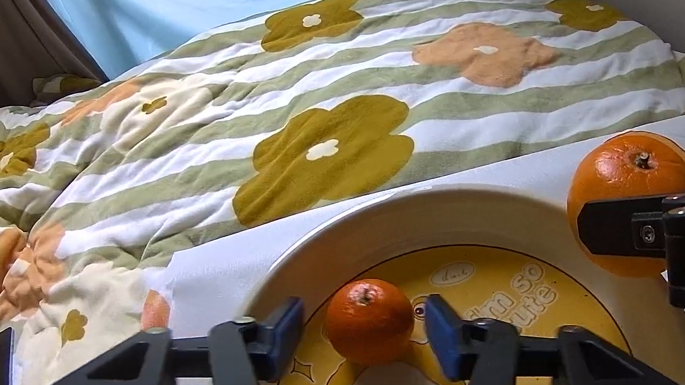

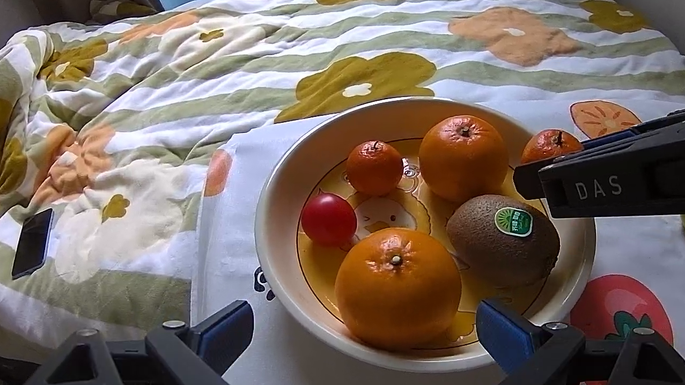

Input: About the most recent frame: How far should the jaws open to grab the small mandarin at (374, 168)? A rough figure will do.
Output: 0.04 meters or so.
